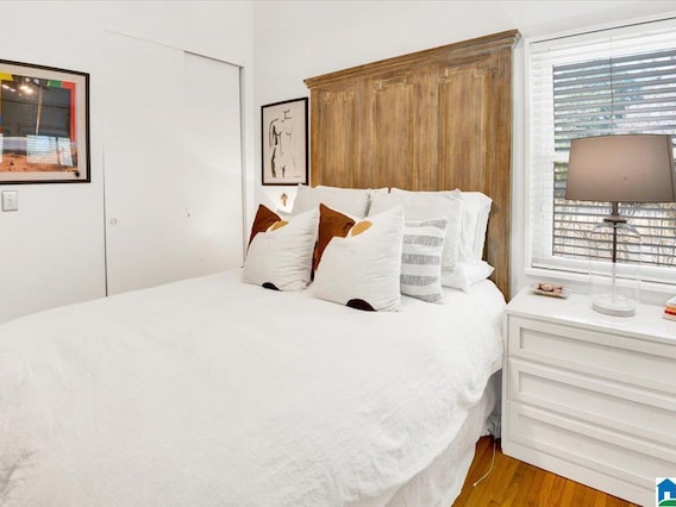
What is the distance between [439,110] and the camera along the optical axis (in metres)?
2.50

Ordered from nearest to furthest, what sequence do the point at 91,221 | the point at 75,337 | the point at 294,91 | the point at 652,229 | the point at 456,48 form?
the point at 75,337
the point at 652,229
the point at 456,48
the point at 91,221
the point at 294,91

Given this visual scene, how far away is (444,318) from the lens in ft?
5.78

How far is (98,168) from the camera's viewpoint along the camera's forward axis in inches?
113

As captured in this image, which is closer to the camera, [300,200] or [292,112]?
[300,200]

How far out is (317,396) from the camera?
1.11 meters

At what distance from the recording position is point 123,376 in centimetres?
122

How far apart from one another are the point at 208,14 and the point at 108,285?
218cm

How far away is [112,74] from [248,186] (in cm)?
130

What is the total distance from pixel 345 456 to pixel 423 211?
4.75 feet

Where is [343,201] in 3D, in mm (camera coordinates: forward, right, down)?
(2555, 33, -305)

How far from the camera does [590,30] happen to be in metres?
2.00

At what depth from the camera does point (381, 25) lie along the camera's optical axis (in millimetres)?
2813

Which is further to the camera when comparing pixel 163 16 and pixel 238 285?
pixel 163 16

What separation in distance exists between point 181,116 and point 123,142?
49cm

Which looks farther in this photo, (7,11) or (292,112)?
(292,112)

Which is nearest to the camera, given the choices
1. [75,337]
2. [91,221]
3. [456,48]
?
[75,337]

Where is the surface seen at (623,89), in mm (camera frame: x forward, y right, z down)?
(1991, 1338, -768)

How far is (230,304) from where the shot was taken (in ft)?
6.42

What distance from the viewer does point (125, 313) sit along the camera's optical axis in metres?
1.83

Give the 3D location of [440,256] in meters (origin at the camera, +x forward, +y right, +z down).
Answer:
(1.98, 0.48, 0.01)

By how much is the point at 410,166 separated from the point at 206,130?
1.76 meters

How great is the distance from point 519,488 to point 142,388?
154 cm
